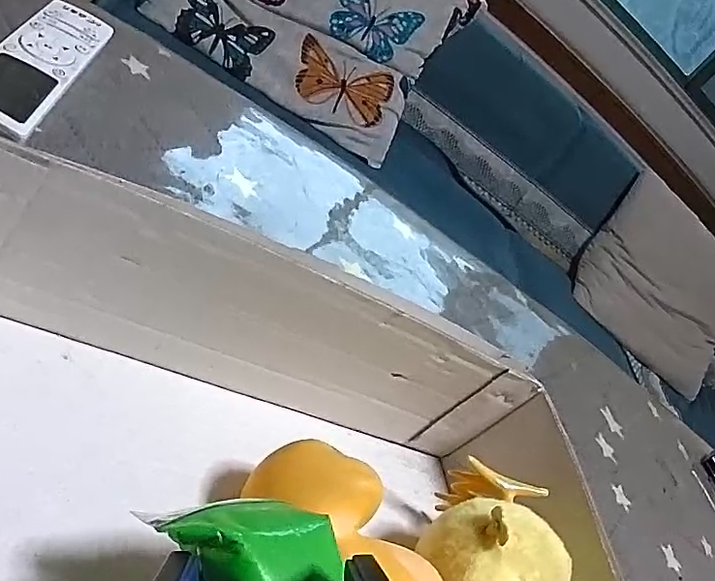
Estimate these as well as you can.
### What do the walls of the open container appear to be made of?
Brown cardboard

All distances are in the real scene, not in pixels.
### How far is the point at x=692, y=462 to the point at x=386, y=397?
That's roughly 0.502 meters.

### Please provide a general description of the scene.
An open box with a white bottom holds a shiny green packet, a smooth orange object and a fuzzy yellow toy. The box rests on a grey surface patterned with stars, where a white device with a dark screen also lies. Blue seating with cushions, one of them decorated with butterflies, is visible in the background.

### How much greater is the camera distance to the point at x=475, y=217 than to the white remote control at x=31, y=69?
The point at x=475, y=217 is 1.464 meters farther back.

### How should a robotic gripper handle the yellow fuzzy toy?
It should grasp the toy's soft body gently and avoid pulling on its small attached parts.

